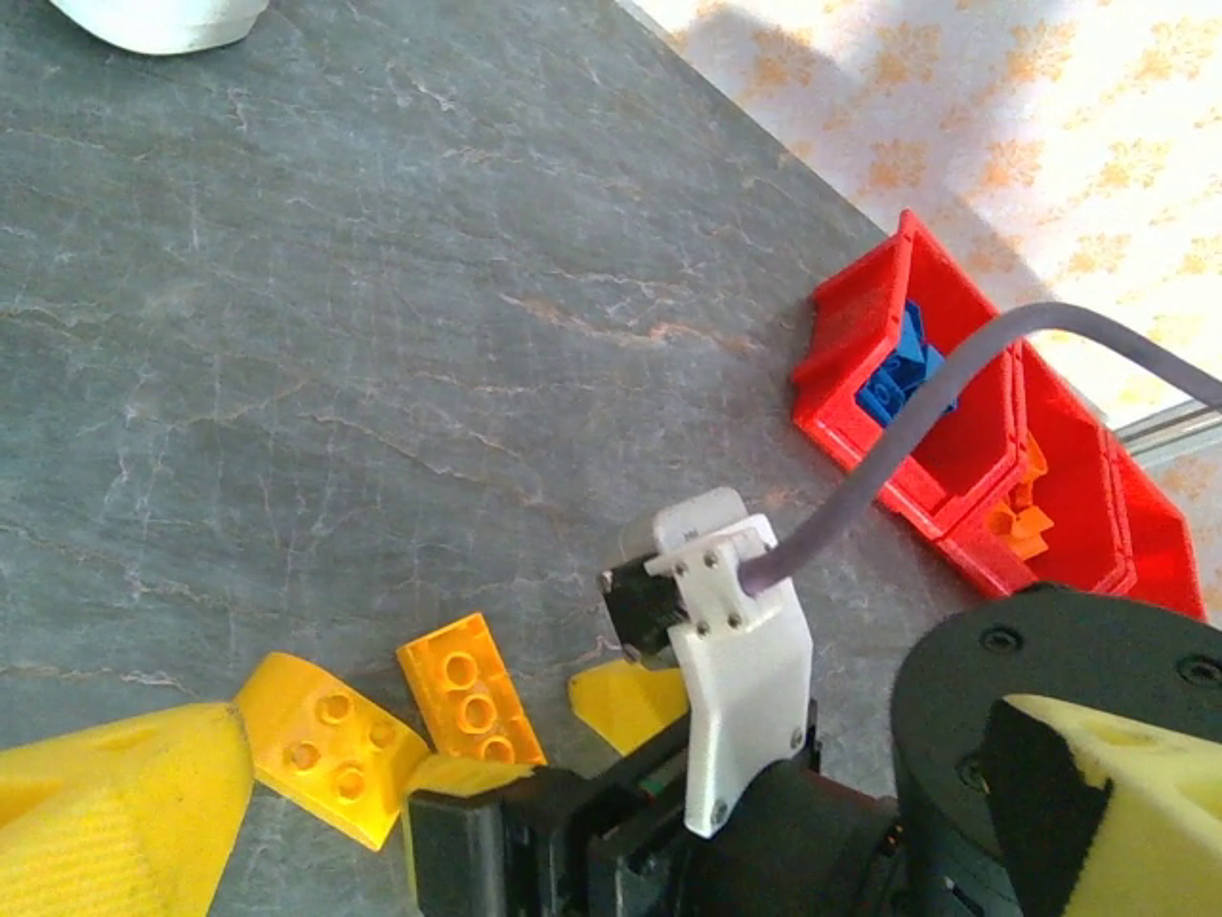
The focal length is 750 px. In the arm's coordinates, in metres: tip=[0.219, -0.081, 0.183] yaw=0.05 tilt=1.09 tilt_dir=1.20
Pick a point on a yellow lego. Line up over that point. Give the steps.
Yellow lego: at (325, 746)
Spot straight below the gripper: (249, 809)
Gap right in the picture ~ 0.013 m
Gap up in the picture ~ 0.017 m
Picture right, in the arm's axes = (cos(yaw), sin(yaw)) = (cos(0.05), sin(0.05)) = (0.999, 0.050)
Picture up, in the arm's axes = (-sin(yaw), cos(yaw)) = (-0.050, 0.999)
Move = gap right * picture right + gap up * picture up = 0.013 * (0.999, 0.050) + 0.017 * (-0.050, 0.999) = (0.012, 0.018) m
New position = tip + move = (0.219, -0.081) + (0.012, 0.018) = (0.231, -0.063) m
Length of the move = sqrt(0.012**2 + 0.018**2) = 0.022 m
Lined up to begin with (within 0.02 m)? 0.022 >= 0.02, so no
